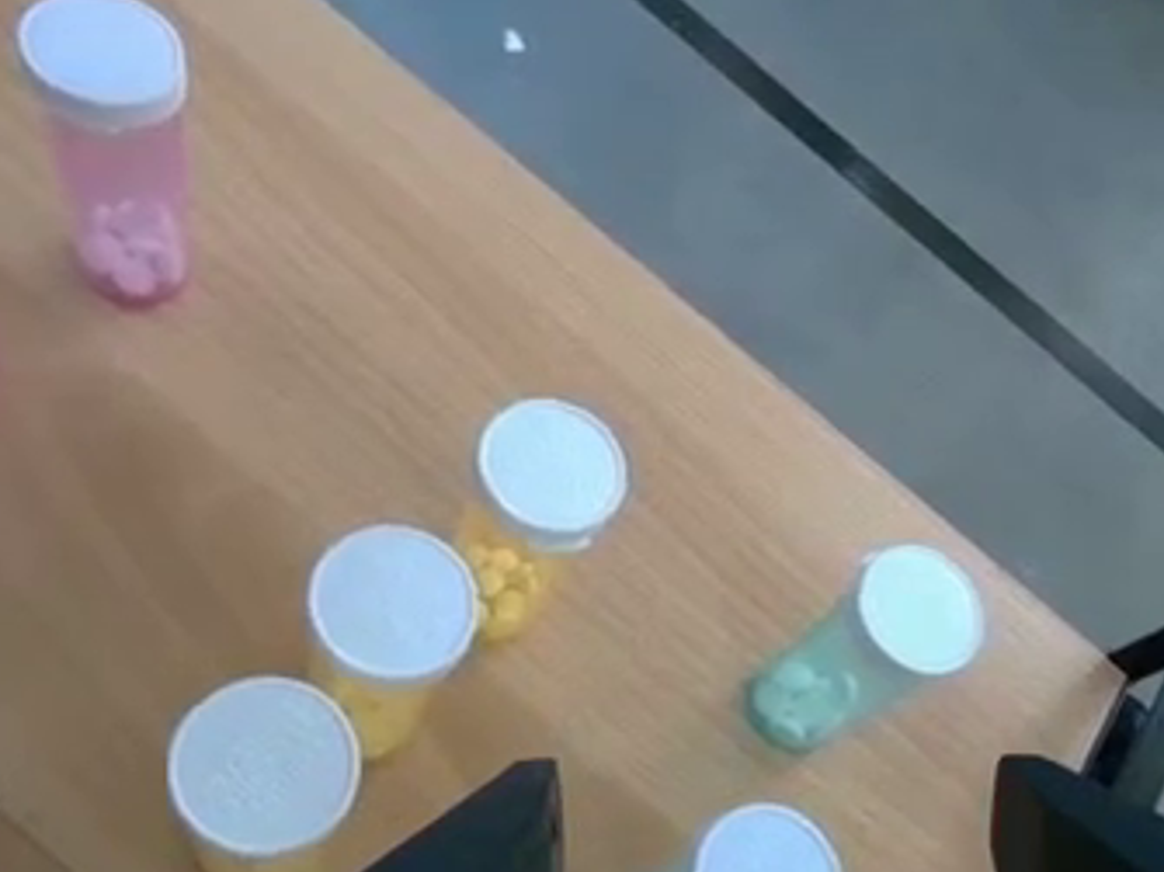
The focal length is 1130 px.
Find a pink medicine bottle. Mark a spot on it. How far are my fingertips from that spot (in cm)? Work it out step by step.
Where the fingertips would meet: at (797, 802), depth ≈ 10.9 cm
Pink medicine bottle: at (99, 39), depth ≈ 19.7 cm
Forward = object depth − fingertip depth = 19.7 − 10.9 = 8.8 cm
Right of the fingertips ≈ -11.5 cm
Down from the fingertips ≈ -11.9 cm
Distance = √(forward² + right² + down²) = √(8.8² + (-11.5)² + (-11.9)²) = 18.7 cm
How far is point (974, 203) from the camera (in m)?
1.894
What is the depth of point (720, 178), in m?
1.718
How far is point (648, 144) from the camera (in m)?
1.695
